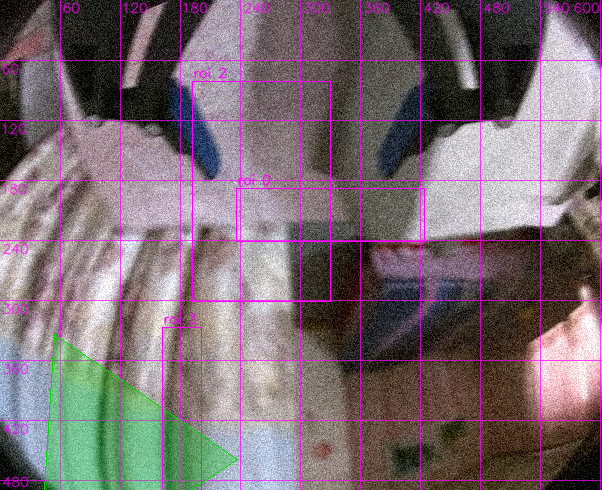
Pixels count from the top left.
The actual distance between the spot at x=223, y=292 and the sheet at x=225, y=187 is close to 12 centimetres.
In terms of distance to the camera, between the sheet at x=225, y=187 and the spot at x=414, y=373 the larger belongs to the spot at x=414, y=373.
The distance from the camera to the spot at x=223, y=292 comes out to 27 centimetres.
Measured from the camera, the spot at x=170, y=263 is 28 centimetres away.
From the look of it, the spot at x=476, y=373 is 236 centimetres from the camera.
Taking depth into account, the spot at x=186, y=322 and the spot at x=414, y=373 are 339 centimetres apart.
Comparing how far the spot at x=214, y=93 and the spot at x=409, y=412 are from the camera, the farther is the spot at x=409, y=412.
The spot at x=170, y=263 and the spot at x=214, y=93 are 22 centimetres apart.
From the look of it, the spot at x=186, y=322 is 23 centimetres from the camera.
